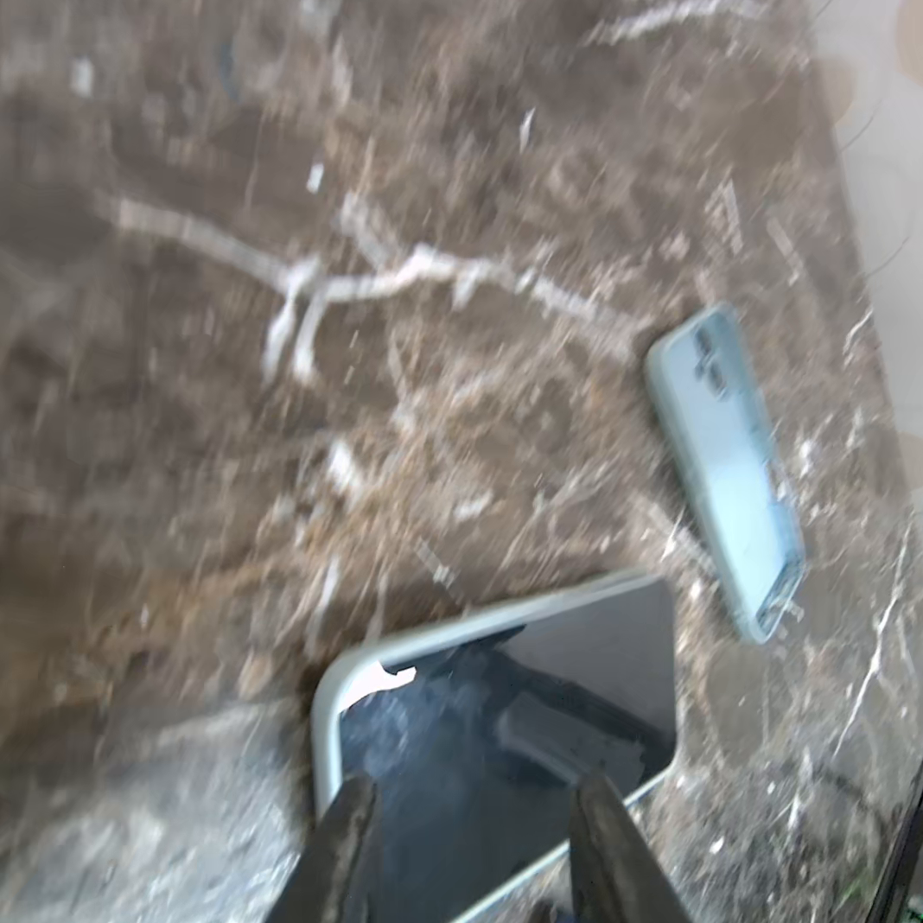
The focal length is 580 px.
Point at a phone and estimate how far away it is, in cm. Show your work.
Pixel: (477, 710)
Endpoints: (466, 617), (547, 862)
Size in pixels = sqrt((547 - 466)^2 + (862 - 617)^2) = 258 px
True size: about 7.7 cm
Depth = focal length * true size / size in pixels = 580 * 7.7 / 258 = 17.3 cm
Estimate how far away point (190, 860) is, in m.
0.125
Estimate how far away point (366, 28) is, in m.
0.180
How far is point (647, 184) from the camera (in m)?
0.278
